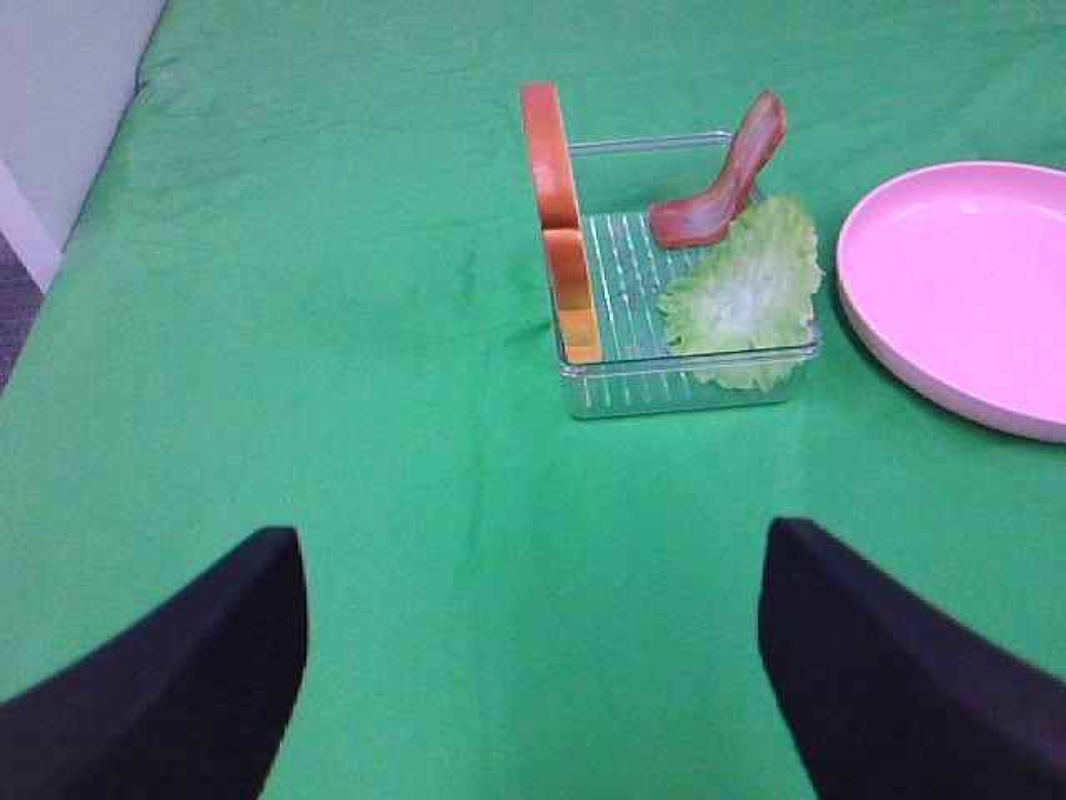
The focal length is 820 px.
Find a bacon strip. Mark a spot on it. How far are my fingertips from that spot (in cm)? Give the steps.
Where the fingertips would meet: at (528, 579), depth ~ 12.1 cm
Bacon strip: at (693, 220), depth ~ 54.2 cm
Forward = object depth - fingertip depth = 54.2 - 12.1 = 42.1 cm
Right of the fingertips ~ 10.8 cm
Down from the fingertips ~ -12.6 cm
Total distance = sqrt(forward**2 + right**2 + down**2) = sqrt(42.1**2 + 10.8**2 + (-12.6)**2) = 45.3 cm
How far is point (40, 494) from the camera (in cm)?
42.7
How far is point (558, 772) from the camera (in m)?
0.331
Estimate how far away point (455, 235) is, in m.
0.549
